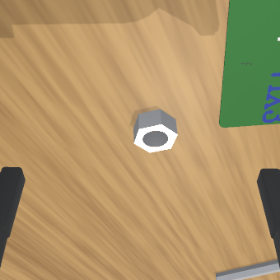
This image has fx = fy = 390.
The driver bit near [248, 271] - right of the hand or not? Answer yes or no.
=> yes
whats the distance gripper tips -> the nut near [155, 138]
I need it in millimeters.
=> 76 millimeters
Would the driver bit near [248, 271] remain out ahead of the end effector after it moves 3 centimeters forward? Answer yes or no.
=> yes
